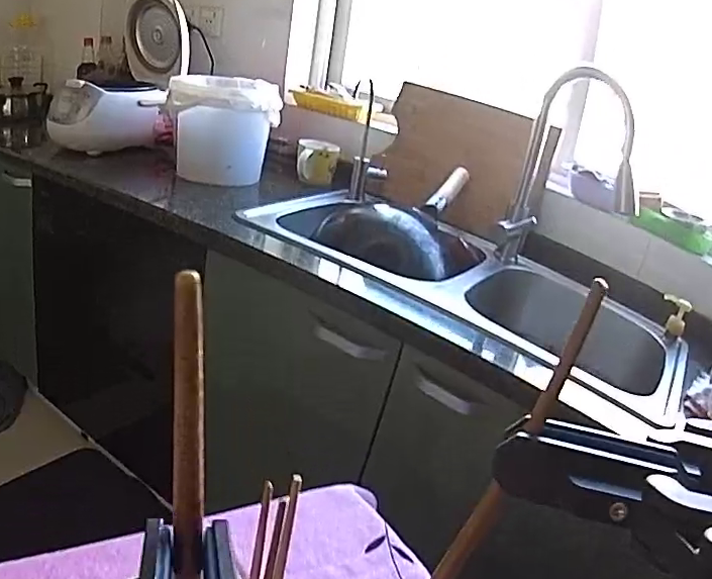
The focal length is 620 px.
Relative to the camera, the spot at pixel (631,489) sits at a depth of 15 centimetres.
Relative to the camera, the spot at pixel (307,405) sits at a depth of 103 centimetres.
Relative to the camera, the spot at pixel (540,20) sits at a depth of 132 centimetres.
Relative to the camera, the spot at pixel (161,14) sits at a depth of 143 centimetres.
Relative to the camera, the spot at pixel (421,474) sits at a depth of 92 centimetres.
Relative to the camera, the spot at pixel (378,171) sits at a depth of 139 centimetres.
